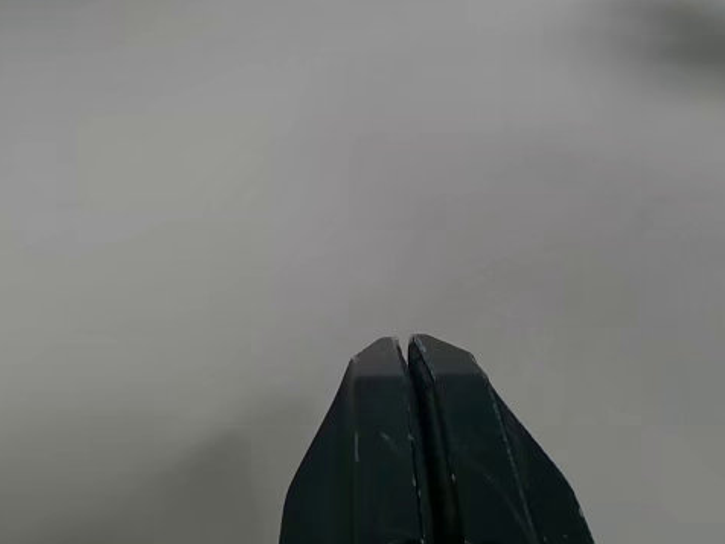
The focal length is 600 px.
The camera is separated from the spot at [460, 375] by 8 cm.
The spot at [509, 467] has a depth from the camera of 6 cm.
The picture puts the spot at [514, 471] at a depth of 6 cm.
